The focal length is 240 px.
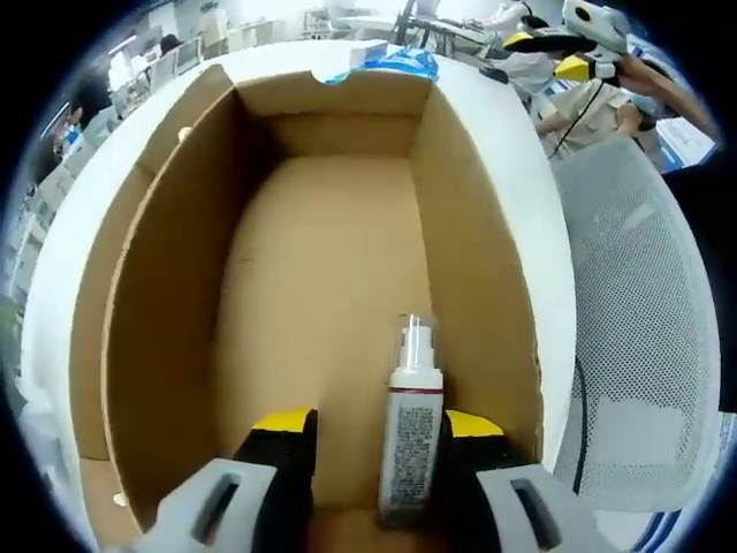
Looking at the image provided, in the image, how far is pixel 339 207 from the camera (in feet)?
0.565

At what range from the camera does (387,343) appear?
0.146 m

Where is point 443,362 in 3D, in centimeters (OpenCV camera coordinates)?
(3.8, 3.7, 13.8)

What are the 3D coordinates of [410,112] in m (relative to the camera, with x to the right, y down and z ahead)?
(0.025, -0.150, 0.150)

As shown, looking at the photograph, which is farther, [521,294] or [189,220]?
[189,220]

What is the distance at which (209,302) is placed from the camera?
0.434 feet

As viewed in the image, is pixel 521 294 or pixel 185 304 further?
pixel 185 304

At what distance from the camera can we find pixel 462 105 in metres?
0.273

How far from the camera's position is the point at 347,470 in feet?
0.390

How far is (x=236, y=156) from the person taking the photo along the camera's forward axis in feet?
0.462

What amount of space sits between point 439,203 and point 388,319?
0.079m

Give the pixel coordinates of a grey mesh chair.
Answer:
(645, 345)

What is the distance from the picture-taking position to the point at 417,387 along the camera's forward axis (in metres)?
0.100

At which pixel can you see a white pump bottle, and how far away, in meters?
(410, 429), 0.093 meters

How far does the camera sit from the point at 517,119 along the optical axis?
0.969 feet

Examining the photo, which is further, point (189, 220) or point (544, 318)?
point (544, 318)

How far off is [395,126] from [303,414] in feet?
0.698

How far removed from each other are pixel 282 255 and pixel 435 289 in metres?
0.105

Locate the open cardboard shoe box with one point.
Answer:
(161, 301)

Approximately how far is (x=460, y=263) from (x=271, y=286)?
0.116m
